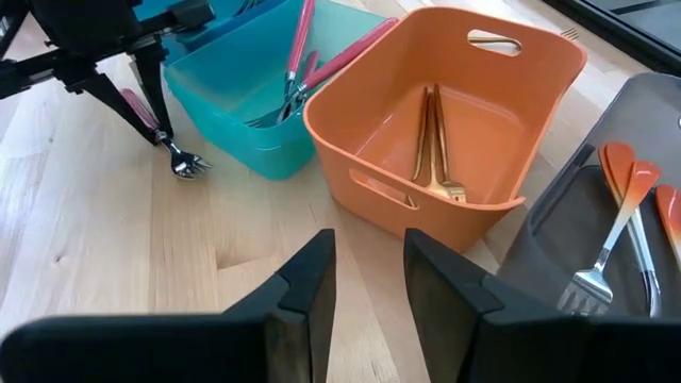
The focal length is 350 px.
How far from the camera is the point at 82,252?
0.823ft

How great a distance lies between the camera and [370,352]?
8.05 inches

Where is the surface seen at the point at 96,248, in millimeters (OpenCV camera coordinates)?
(-181, 43, 253)

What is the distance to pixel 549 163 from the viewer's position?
0.965 feet

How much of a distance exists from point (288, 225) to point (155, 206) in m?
0.11

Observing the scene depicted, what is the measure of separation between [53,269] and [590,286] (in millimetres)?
356

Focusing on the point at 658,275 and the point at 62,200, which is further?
the point at 62,200

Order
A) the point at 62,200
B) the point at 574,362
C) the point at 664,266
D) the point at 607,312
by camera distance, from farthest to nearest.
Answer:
the point at 62,200
the point at 664,266
the point at 607,312
the point at 574,362

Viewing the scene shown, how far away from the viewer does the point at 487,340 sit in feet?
0.20

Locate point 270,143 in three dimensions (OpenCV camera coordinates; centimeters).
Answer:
(-5.0, -3.4, 24.9)

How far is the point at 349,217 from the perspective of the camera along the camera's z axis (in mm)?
265

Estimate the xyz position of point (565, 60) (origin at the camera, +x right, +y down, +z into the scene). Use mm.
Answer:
(177, -102, 268)

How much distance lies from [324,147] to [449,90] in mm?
200

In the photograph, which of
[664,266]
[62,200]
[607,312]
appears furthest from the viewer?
[62,200]

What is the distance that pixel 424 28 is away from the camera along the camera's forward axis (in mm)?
312

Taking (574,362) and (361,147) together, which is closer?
(574,362)

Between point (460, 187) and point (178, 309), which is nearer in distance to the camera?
point (178, 309)

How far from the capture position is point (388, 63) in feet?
0.97

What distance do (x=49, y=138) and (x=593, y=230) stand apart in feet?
1.57

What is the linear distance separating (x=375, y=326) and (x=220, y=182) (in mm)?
170

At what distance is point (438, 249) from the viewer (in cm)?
8.6

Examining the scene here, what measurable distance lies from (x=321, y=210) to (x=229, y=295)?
90mm

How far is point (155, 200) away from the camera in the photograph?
0.28 m
